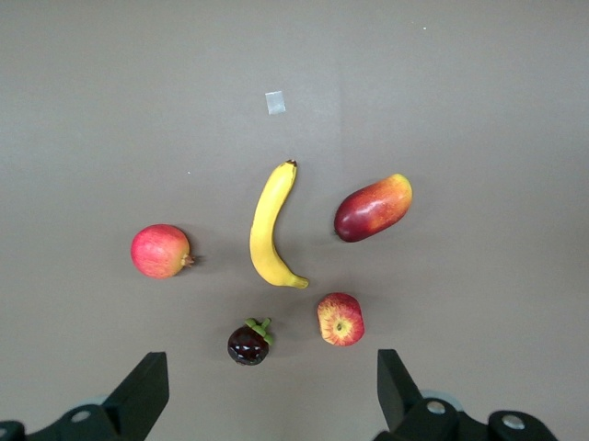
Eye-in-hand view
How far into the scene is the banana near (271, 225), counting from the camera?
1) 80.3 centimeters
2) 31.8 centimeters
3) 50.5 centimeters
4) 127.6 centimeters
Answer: 3) 50.5 centimeters
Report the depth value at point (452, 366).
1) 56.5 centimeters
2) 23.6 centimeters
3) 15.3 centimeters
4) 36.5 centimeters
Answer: 1) 56.5 centimeters
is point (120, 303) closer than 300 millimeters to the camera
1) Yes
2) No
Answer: 2) No
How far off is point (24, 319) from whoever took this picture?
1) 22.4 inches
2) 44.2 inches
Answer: 1) 22.4 inches
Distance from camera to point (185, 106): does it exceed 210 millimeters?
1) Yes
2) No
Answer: 1) Yes
